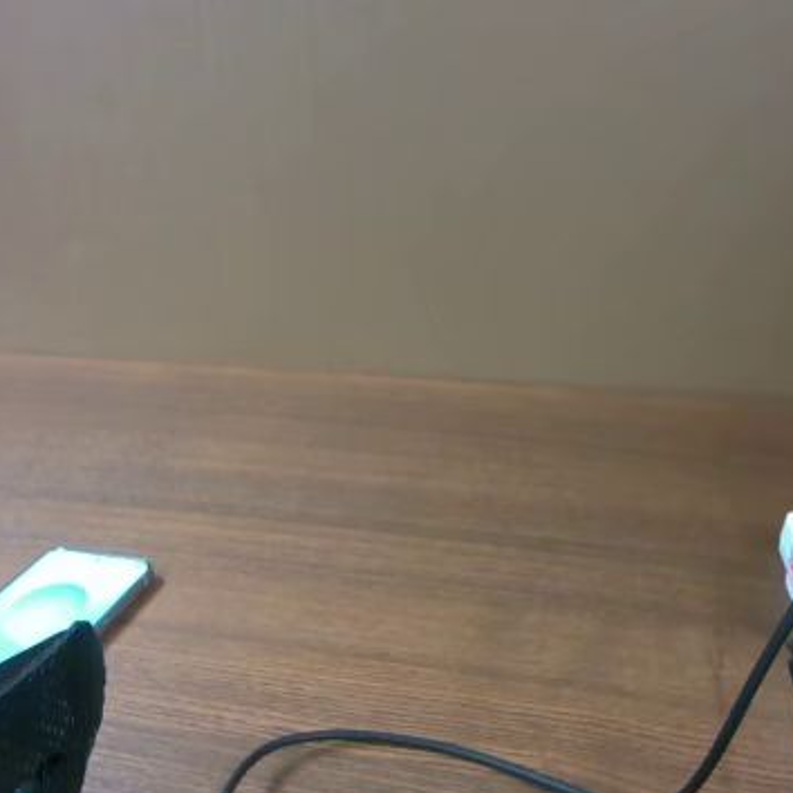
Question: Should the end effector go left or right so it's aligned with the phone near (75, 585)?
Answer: Left

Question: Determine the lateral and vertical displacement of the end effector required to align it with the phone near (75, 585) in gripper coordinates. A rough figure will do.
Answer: Left: 0.20 m and down: 0.18 m

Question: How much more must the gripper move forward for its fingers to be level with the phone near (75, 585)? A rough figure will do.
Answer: 0.23 m

